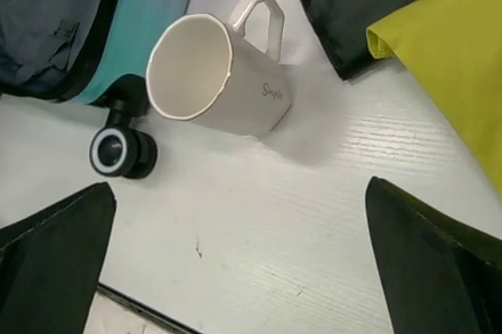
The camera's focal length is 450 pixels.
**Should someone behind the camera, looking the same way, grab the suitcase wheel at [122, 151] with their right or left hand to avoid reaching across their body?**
Left

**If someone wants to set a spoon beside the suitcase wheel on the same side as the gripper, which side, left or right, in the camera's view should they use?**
Right

